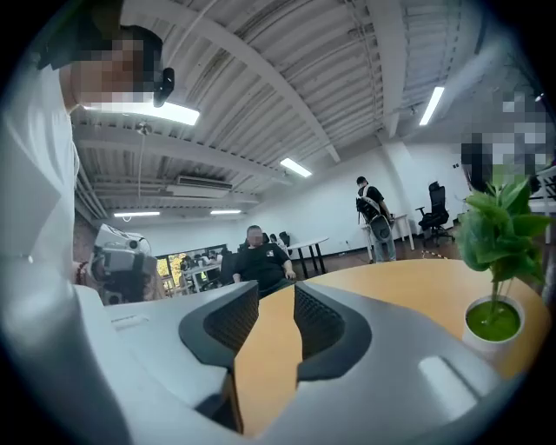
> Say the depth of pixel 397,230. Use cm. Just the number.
295.3
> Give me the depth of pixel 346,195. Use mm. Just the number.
3818
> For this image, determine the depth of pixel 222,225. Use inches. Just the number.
226.7
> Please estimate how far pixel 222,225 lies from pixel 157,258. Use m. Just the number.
2.976
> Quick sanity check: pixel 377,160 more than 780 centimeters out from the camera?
No.
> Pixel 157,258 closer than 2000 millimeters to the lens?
No.
